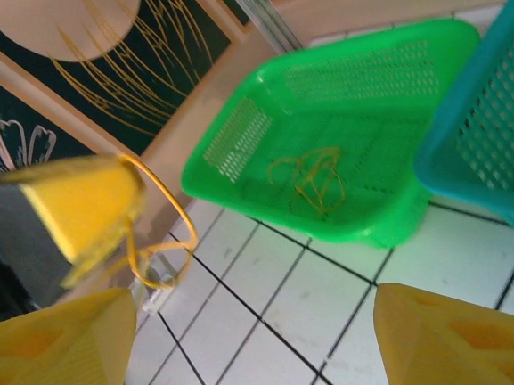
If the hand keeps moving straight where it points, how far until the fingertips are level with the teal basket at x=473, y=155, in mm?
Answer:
Looks like 193 millimetres.
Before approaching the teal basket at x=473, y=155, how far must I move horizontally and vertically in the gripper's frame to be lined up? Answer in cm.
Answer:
It's 18.3 centimetres right and 4.0 centimetres down in the gripper's frame.
